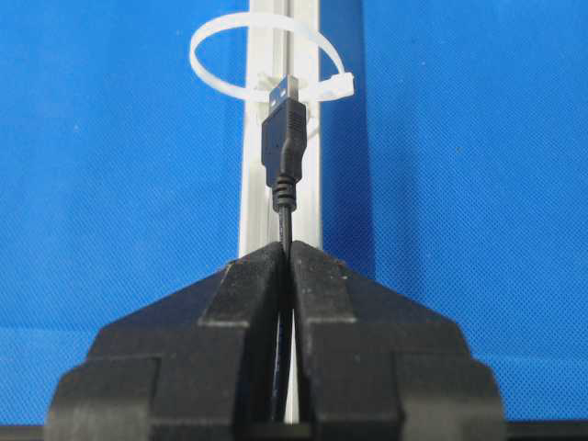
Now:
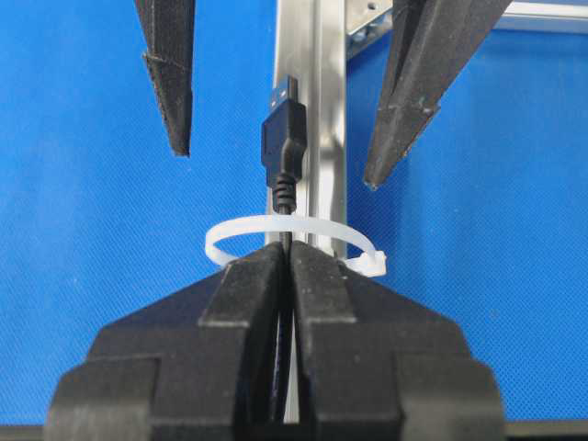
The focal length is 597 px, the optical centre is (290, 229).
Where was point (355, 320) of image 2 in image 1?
on the gripper
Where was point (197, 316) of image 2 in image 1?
on the gripper
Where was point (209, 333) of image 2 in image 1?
on the gripper
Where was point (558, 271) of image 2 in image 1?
[514, 112]
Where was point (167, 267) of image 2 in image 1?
[163, 116]
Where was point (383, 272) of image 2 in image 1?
[353, 91]
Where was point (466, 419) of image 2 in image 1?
on the gripper
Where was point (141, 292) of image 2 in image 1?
[140, 137]
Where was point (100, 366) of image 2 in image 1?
on the gripper
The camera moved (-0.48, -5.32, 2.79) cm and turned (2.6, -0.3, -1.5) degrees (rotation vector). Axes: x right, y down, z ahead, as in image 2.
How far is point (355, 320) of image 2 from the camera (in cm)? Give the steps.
Same point in image 1: it moves with the camera, so can't triangulate
Estimated depth ≈ 9.6 cm
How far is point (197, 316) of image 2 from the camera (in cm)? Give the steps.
Same point in image 1: it moves with the camera, so can't triangulate
Estimated depth ≈ 9.7 cm
